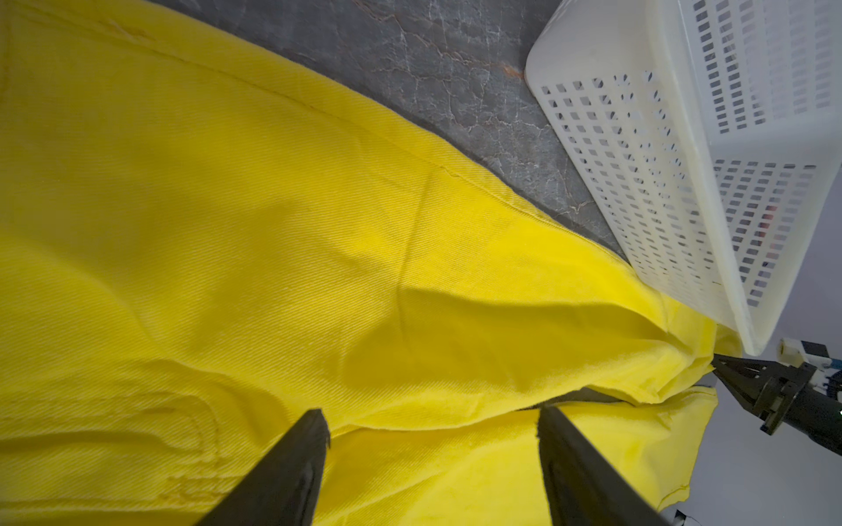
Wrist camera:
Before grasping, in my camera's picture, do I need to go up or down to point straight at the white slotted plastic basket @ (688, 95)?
Up
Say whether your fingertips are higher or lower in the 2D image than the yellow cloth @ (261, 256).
Lower
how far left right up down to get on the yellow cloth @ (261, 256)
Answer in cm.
7.6 cm to the left, 2.6 cm up
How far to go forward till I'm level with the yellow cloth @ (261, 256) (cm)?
6.2 cm
